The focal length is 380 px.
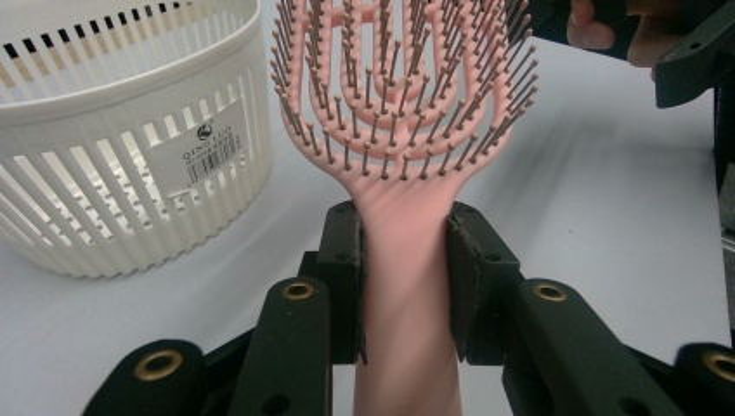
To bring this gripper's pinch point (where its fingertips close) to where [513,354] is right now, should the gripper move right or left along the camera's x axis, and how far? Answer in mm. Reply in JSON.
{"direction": "right", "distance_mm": 18}

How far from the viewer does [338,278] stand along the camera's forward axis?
0.077 metres

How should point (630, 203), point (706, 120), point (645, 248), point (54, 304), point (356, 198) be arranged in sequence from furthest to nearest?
1. point (706, 120)
2. point (630, 203)
3. point (645, 248)
4. point (54, 304)
5. point (356, 198)

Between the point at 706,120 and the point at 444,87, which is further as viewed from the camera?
the point at 706,120

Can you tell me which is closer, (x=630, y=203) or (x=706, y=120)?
(x=630, y=203)

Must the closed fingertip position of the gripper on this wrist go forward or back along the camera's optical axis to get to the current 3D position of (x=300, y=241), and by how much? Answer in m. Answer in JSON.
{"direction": "forward", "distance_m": 0.104}

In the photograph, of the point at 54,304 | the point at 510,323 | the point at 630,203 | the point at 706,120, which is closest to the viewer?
the point at 510,323

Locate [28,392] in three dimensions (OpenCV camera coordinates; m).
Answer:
(-0.141, 0.077, 0.156)

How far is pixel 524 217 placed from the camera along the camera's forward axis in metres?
0.245

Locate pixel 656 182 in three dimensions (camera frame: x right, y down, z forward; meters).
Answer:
(0.215, -0.019, 0.278)

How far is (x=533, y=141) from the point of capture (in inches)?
11.89

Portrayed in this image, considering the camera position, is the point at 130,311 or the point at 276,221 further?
the point at 276,221

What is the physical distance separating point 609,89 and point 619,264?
0.748 feet

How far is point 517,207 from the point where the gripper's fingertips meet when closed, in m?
0.164

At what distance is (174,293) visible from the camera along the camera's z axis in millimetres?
190

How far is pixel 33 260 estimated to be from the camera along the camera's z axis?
0.183 meters

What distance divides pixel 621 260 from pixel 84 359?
28.8 centimetres

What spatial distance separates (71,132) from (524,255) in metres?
0.224

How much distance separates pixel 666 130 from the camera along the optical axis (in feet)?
1.073

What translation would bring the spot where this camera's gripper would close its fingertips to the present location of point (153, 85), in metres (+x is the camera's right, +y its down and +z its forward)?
(-0.087, -0.052, 0.022)

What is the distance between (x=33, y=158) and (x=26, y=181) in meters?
0.015

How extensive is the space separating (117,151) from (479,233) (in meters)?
0.136

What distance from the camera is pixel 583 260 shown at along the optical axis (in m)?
0.225

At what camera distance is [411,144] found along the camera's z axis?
0.089 m

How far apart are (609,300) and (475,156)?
17.1 centimetres

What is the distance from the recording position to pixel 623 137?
1.035 feet

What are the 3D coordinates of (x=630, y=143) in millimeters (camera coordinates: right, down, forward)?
(219, -55, 311)
